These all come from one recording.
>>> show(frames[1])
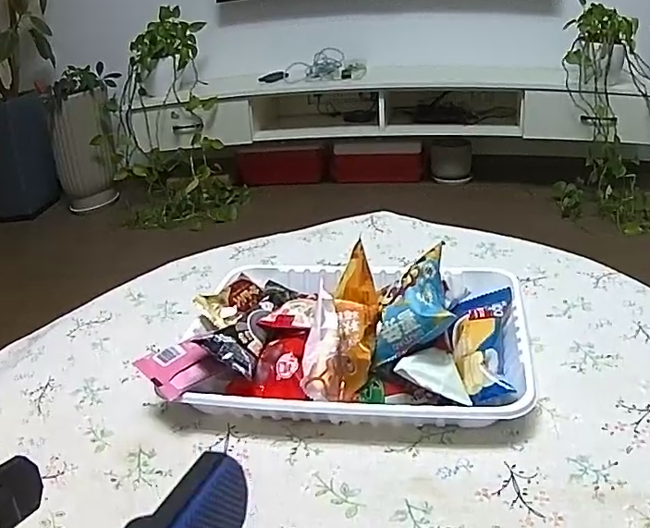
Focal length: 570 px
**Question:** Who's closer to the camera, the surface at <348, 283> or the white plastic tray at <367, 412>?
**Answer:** the white plastic tray at <367, 412>

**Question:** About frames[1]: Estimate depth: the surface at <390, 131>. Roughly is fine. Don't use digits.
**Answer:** two hundred eighteen centimetres

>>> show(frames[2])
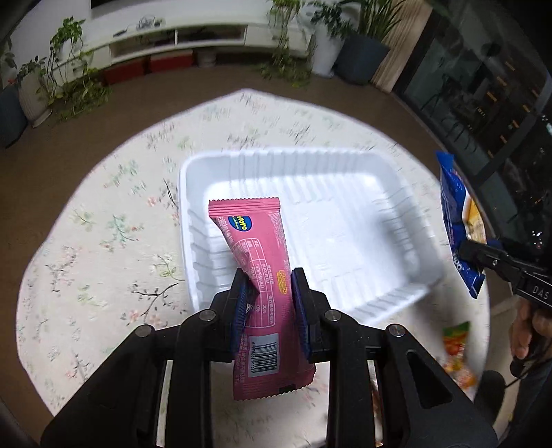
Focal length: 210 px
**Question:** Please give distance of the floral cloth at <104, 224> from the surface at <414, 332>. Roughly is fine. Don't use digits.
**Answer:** forty centimetres

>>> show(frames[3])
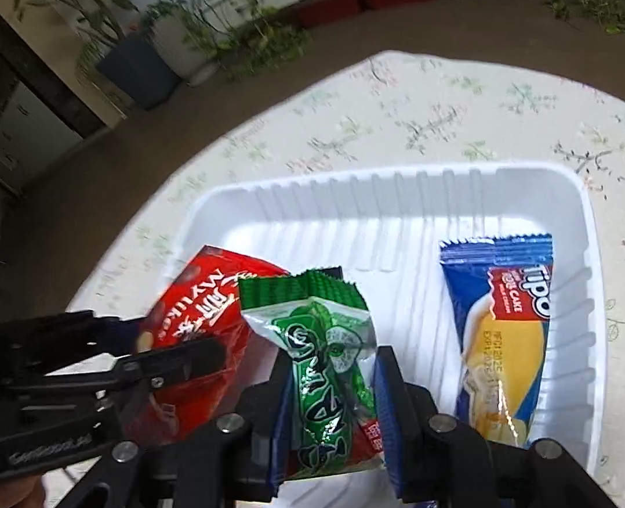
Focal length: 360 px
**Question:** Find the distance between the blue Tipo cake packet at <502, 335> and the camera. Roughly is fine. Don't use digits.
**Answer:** thirteen centimetres

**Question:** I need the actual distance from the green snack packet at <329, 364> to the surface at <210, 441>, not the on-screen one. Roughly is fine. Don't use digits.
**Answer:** five centimetres

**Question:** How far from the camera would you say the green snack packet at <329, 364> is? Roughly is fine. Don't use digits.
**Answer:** eleven centimetres

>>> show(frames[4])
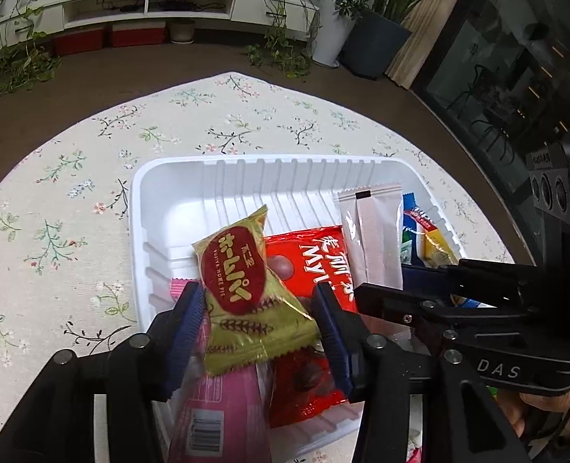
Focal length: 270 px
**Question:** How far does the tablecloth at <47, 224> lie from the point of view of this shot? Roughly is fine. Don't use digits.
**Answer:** sixteen centimetres

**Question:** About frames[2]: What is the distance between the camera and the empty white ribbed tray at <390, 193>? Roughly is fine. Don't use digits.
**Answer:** twenty-nine centimetres

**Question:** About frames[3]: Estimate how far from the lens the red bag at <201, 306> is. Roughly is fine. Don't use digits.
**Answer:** sixteen centimetres

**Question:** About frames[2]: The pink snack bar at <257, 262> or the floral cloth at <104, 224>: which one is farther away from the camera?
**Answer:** the floral cloth

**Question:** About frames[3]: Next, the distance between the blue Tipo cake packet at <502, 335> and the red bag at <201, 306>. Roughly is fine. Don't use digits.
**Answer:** fourteen centimetres

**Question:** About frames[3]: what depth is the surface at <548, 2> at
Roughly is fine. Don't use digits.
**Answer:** one hundred nine centimetres

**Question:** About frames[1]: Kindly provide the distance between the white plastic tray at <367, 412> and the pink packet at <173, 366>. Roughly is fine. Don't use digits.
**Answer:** fifteen centimetres

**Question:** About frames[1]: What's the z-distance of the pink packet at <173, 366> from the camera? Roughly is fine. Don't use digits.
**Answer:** forty-one centimetres

